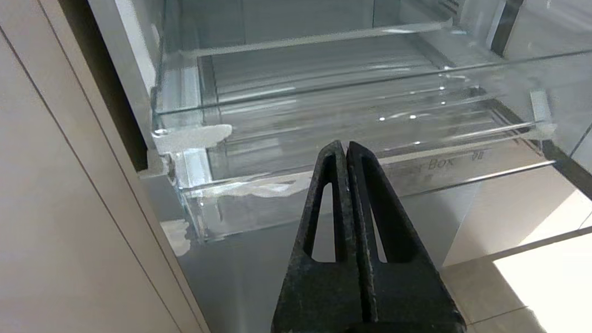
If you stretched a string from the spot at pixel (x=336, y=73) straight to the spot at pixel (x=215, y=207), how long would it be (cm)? Approximately 31.4 centimetres.
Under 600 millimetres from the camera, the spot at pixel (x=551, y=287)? No.
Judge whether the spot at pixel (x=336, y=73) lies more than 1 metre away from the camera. No.
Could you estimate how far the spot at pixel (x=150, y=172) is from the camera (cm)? Approximately 48.5 centimetres.
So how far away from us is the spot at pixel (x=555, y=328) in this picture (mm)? Approximately 1039 millimetres.
